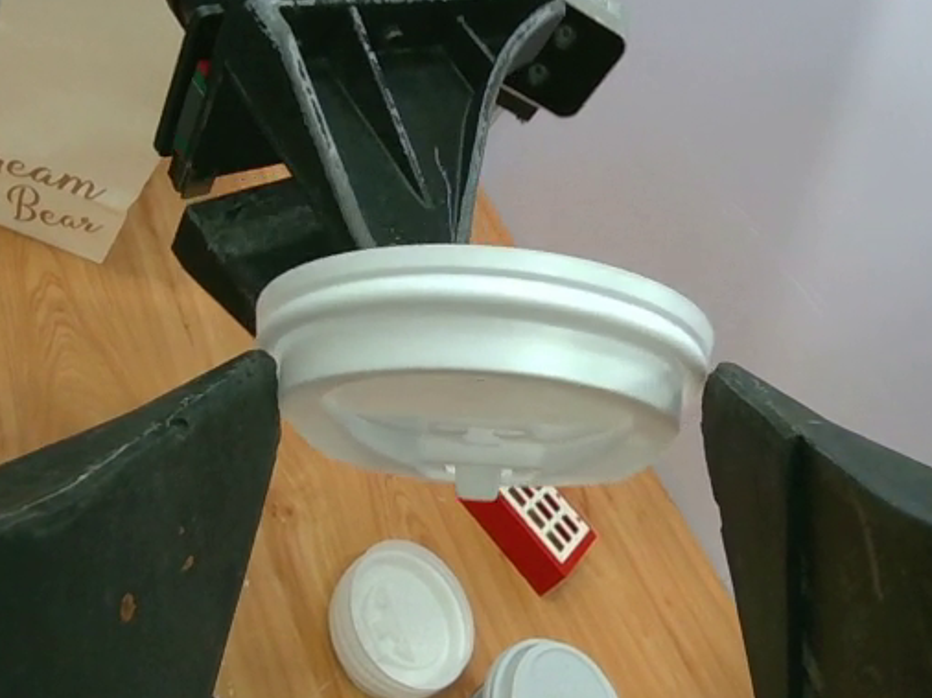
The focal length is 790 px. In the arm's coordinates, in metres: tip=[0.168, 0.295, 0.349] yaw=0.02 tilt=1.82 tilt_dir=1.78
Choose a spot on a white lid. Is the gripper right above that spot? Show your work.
White lid: at (492, 365)
Going straight down, the gripper lands at: (421, 445)
Gap right in the image ~ -0.009 m (measured parallel to the ground, though from here the point appears right of the landing spot)
Gap up in the image ~ -0.019 m (measured parallel to the ground, though from here the point appears above the landing spot)
Image right, in the arm's axes = (cos(yaw), sin(yaw)) = (cos(0.02), sin(0.02)) = (1.000, 0.020)
Image up, in the arm's axes = (-sin(yaw), cos(yaw)) = (-0.020, 1.000)
Move = gap right * image right + gap up * image up = -0.009 * (1.000, 0.020) + (-0.019) * (-0.020, 1.000) = (-0.009, -0.019) m
Goal = tip + move = (0.168, 0.295) + (-0.009, -0.019) = (0.159, 0.276) m
Distance to move = sqrt((-0.009)**2 + (-0.019)**2) = 0.021 m
Lined up (within 0.02 m)? 0.021 >= 0.02, so no
